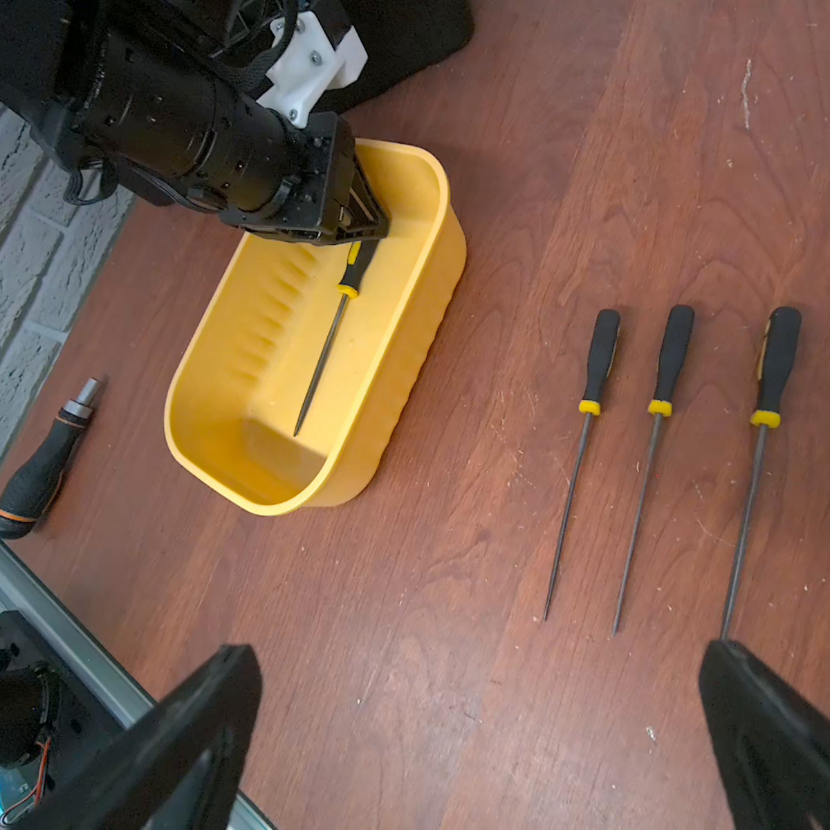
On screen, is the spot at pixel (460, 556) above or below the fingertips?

above

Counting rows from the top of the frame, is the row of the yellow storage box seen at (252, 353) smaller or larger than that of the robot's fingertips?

smaller

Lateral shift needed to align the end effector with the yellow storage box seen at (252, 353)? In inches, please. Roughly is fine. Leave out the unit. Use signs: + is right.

-8

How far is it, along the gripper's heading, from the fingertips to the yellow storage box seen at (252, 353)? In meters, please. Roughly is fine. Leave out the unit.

0.30

